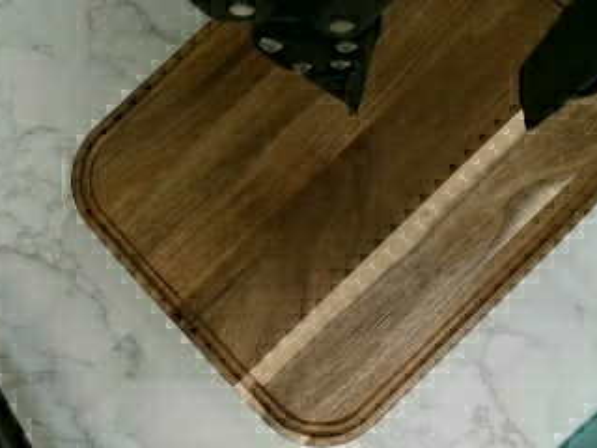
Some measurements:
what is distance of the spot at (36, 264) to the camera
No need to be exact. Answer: Roughly 18 inches from the viewpoint.
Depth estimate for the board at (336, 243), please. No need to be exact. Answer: I'd say 17 inches.
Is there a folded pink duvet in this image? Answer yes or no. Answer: no
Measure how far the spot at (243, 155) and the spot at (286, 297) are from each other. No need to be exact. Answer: 5 inches
